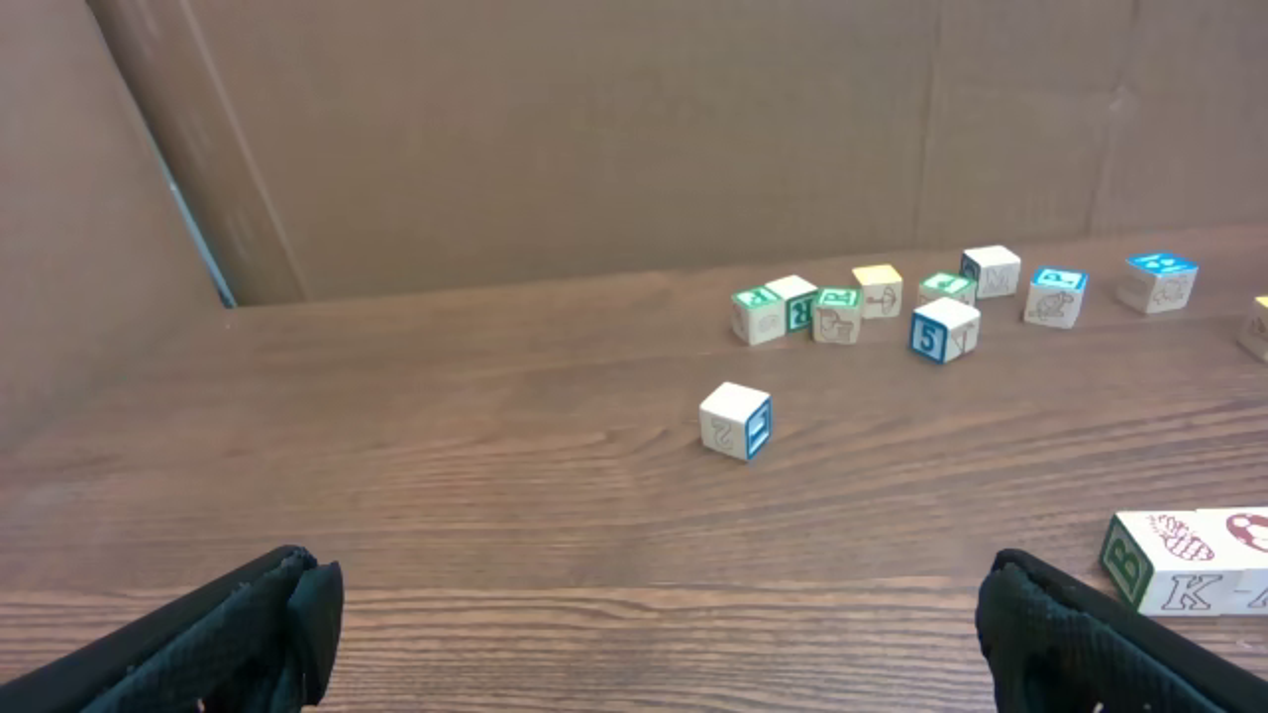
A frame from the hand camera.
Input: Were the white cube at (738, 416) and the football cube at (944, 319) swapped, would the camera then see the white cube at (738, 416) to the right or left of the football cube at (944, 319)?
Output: right
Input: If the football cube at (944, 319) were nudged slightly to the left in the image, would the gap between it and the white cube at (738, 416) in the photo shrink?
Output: yes
